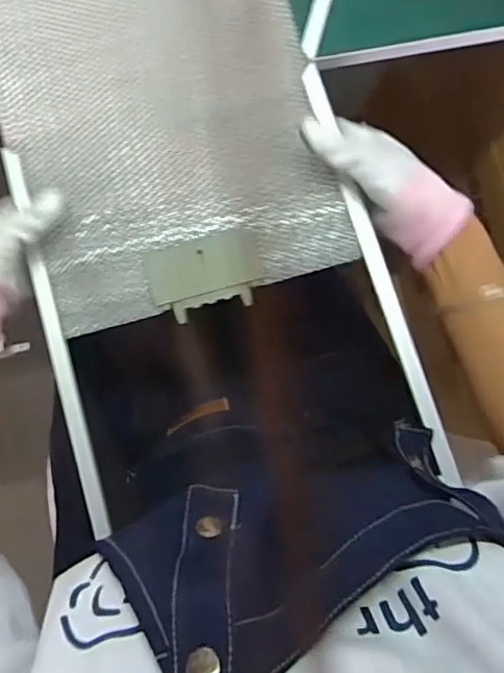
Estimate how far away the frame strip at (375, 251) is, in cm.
44.5
